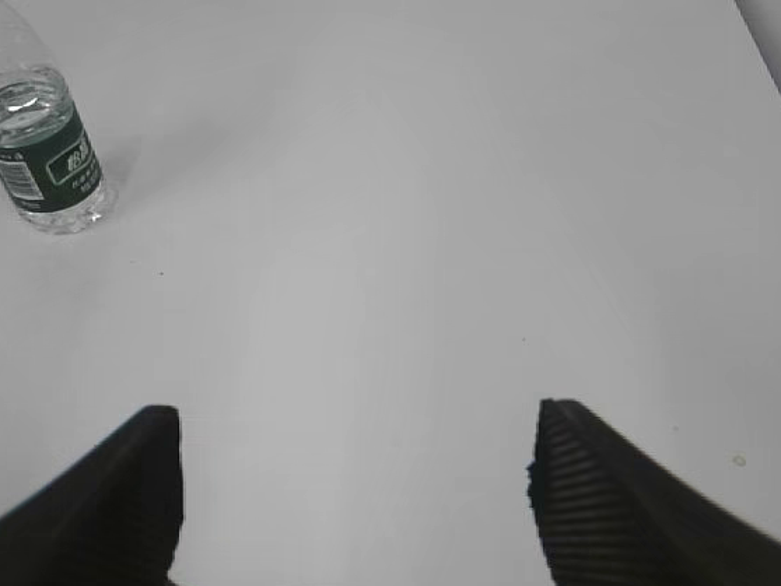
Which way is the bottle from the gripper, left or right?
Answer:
left
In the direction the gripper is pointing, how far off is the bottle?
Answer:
29.3 cm
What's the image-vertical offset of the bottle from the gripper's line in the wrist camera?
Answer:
up by 3.2 cm
